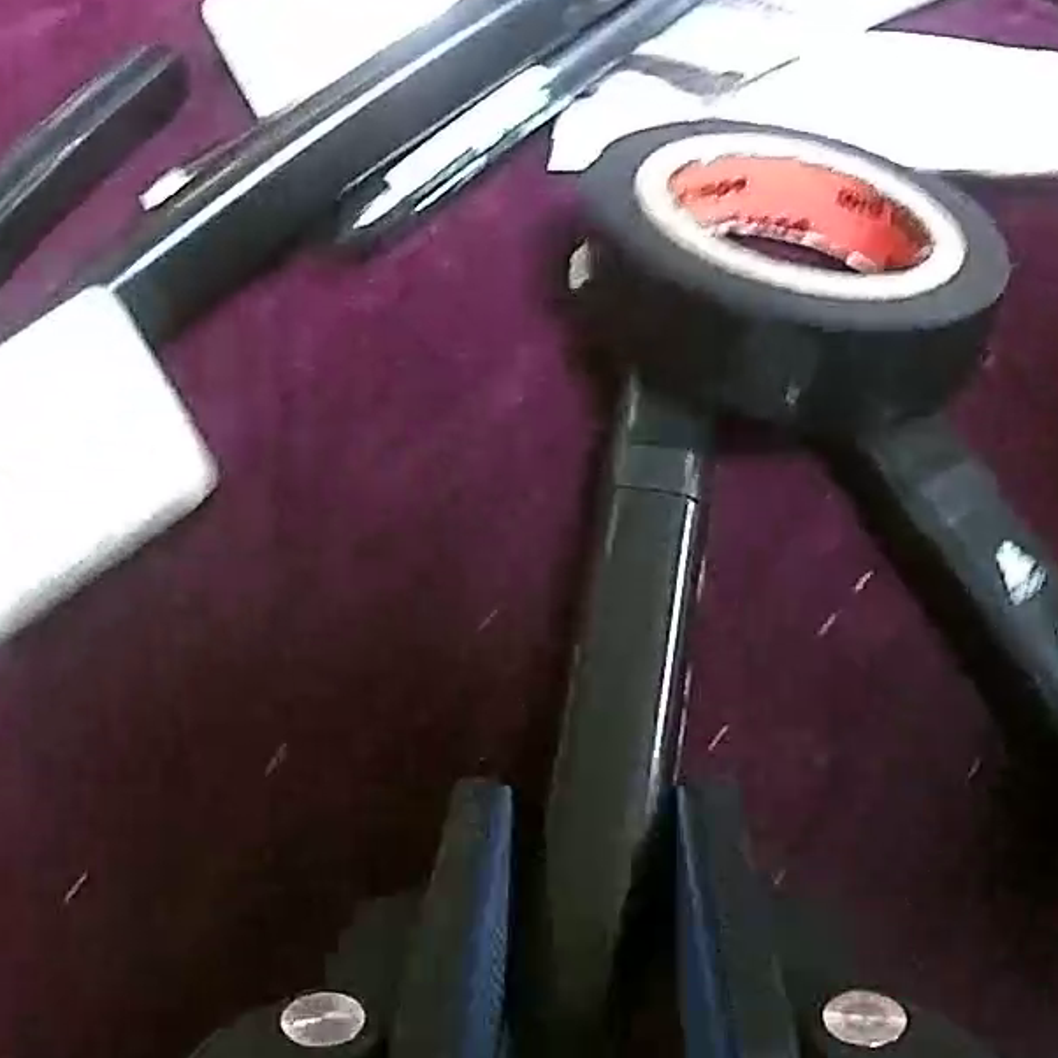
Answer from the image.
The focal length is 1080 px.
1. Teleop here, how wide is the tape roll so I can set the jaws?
Approx. 58 mm
